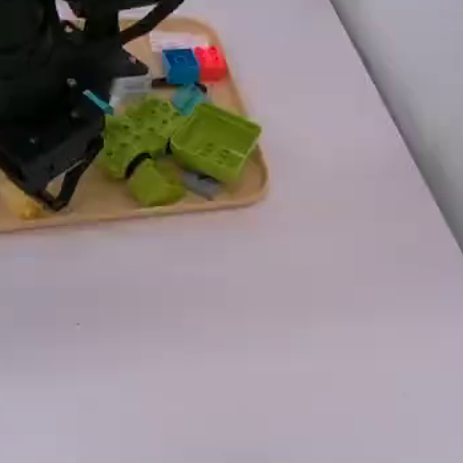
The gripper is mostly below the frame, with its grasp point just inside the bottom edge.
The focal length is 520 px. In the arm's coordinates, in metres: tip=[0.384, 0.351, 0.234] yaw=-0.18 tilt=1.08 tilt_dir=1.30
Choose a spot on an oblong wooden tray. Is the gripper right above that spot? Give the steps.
Oblong wooden tray: at (96, 206)
Spot straight below the gripper: below the picture
Error right in the picture ~ -0.072 m
Error up in the picture ~ 0.262 m
Picture right, in the arm's axes = (cos(yaw), sin(yaw)) = (cos(-0.18), sin(-0.18)) = (0.984, -0.179)
Picture up, in the arm's axes = (-sin(yaw), cos(yaw)) = (0.179, 0.984)
Move = error right * picture right + error up * picture up = -0.072 * (0.984, -0.179) + 0.262 * (0.179, 0.984) = (-0.024, 0.271) m
New position = tip + move = (0.384, 0.351) + (-0.024, 0.271) = (0.360, 0.622) m
Distance to move = sqrt((-0.024)**2 + 0.271**2) = 0.272 m
Lined up (within 0.02 m)? 0.272 >= 0.02, so no
